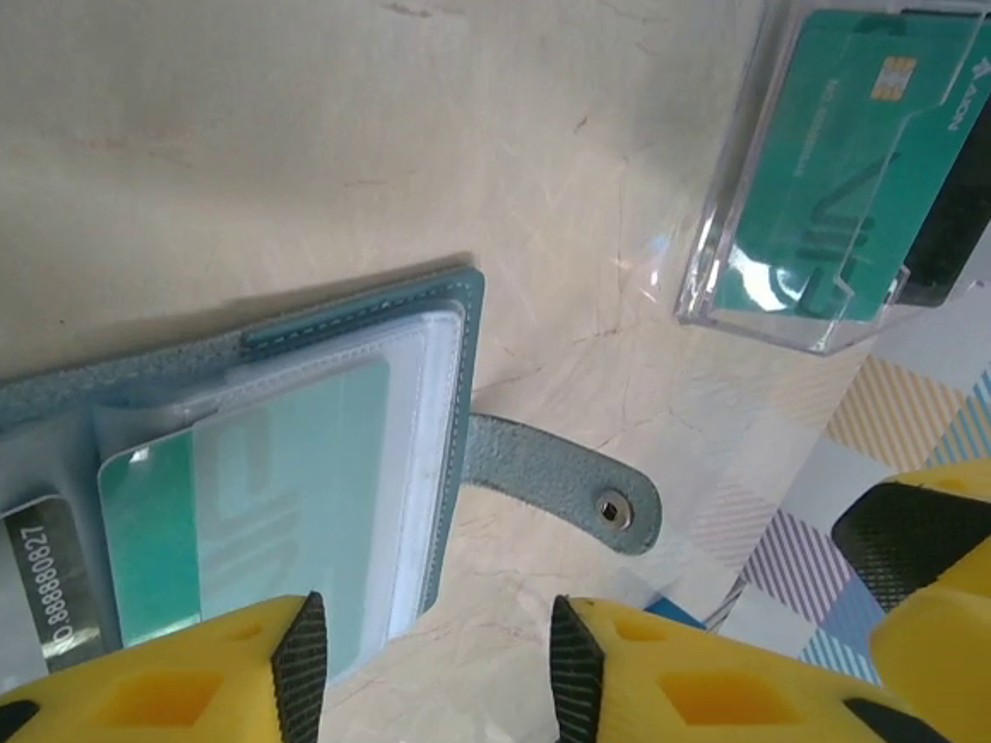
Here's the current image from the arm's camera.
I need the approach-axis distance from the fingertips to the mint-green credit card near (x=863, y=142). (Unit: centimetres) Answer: 13.4
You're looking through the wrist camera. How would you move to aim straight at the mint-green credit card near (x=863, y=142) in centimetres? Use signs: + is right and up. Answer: 12.4, 4.9
